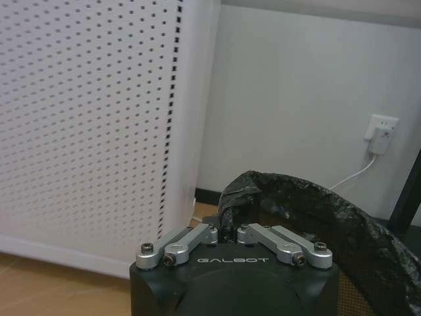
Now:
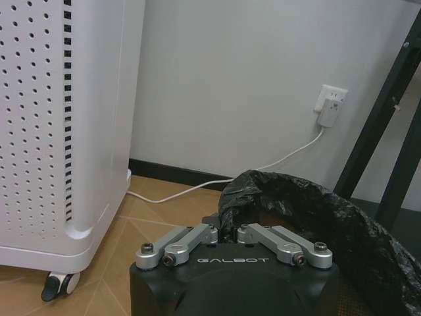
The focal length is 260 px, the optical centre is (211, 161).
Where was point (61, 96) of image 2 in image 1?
[163, 142]
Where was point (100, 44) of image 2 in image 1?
[190, 103]
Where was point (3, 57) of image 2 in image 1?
[127, 117]
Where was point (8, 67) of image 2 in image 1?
[129, 124]
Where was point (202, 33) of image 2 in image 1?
[255, 77]
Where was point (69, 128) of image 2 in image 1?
[165, 165]
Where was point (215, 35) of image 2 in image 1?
[267, 78]
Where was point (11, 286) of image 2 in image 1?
[110, 292]
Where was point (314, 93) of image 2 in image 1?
[363, 123]
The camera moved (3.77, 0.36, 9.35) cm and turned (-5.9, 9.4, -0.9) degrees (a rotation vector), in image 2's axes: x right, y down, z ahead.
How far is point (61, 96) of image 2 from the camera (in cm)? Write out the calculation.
Same point in image 1: (163, 142)
Lens distortion: small
With the camera's turn undone = (163, 142) rotated by (5.9, -9.4, 0.9) degrees = (117, 112)
Shift in x = 117 - 61 = 56 px
Pixels from centre = 117 - 211 = -94 px
Depth = (focal length × move right - pixels from centre × move ahead) / shift = (260 × 3.77 - (-94) × 9.35) / 56 = (980.2 - (-878.9)) / 56 = 1859.1 / 56 = 33.2 cm
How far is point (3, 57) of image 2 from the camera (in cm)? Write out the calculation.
Same point in image 1: (127, 117)
Lens distortion: small
With the camera's turn undone = (127, 117) rotated by (5.9, -9.4, 0.9) degrees = (75, 83)
Shift in x = 75 - 3 = 72 px
Pixels from centre = 75 - 211 = -136 px
Depth = (focal length × move right - pixels from centre × move ahead) / shift = (260 × 3.77 - (-136) × 9.35) / 72 = (980.2 - (-1271.6)) / 72 = 2251.8 / 72 = 31.3 cm
